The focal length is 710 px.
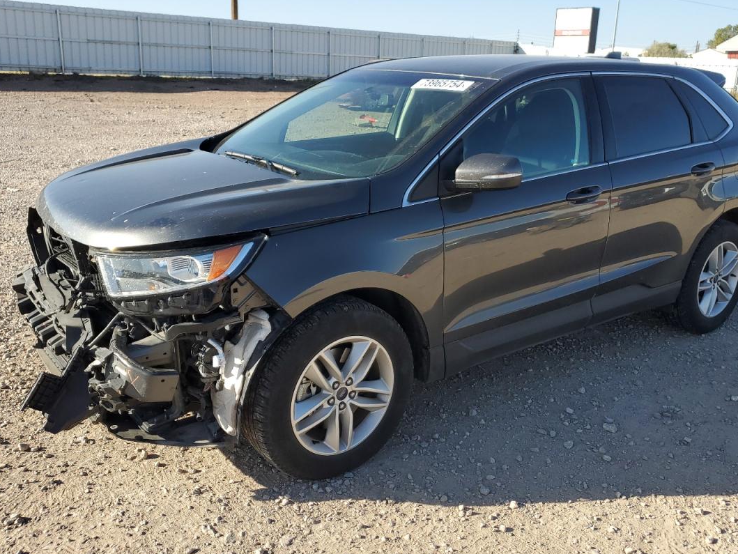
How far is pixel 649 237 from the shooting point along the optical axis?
4.48 meters

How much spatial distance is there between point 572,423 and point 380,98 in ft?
7.21

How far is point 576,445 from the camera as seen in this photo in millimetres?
3754

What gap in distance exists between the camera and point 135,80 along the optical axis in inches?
1066

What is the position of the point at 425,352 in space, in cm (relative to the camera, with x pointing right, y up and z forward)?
(29, -39, 360)

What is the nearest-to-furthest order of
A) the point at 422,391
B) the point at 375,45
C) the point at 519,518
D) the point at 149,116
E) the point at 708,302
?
1. the point at 519,518
2. the point at 422,391
3. the point at 708,302
4. the point at 149,116
5. the point at 375,45

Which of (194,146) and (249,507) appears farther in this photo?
(194,146)

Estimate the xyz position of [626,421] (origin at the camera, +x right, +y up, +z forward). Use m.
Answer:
(1.46, -0.82, 4.00)

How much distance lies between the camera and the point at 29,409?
12.7ft

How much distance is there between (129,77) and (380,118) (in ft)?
85.1

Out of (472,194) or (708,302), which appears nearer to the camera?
(472,194)

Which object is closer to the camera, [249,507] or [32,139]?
[249,507]

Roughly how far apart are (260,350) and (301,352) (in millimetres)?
181

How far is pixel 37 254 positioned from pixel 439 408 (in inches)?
95.0

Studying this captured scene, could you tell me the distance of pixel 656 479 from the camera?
137 inches

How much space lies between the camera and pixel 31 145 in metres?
12.5

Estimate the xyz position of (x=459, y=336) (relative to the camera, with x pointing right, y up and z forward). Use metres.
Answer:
(0.47, -0.31, 3.69)

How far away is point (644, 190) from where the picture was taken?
4342mm

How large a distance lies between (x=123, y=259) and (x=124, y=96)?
21835 mm

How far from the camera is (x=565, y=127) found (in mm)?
4092

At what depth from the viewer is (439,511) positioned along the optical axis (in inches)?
126

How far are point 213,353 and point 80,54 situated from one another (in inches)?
1083

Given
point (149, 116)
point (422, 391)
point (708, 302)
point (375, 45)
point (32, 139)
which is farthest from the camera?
point (375, 45)
